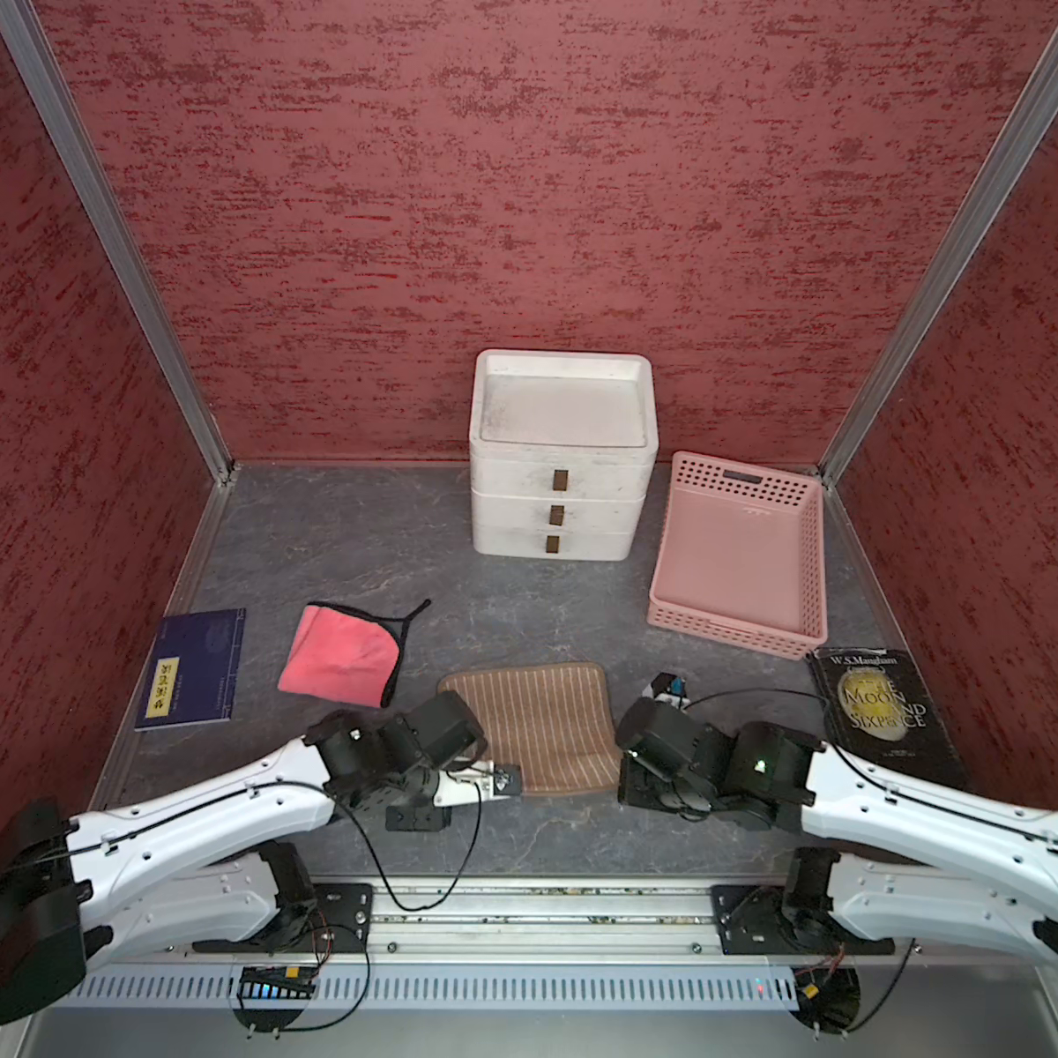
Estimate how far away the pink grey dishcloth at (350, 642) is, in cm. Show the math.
Edge pixels: (300, 623), (400, 661)
Actual size ≈ 16.9 cm
Size in pixels = √((400 - 300)² + (661 - 623)²) = 107 px
Focal length ≈ 640 px
Distance = focal length × actual size / size in pixels = 640 × 16.9 / 107 = 101.1 cm
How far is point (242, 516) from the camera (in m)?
1.158
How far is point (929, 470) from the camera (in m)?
0.998
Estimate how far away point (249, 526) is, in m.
1.155
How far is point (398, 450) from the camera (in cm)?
124.7
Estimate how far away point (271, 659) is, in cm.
97.0
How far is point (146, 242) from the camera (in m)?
0.933
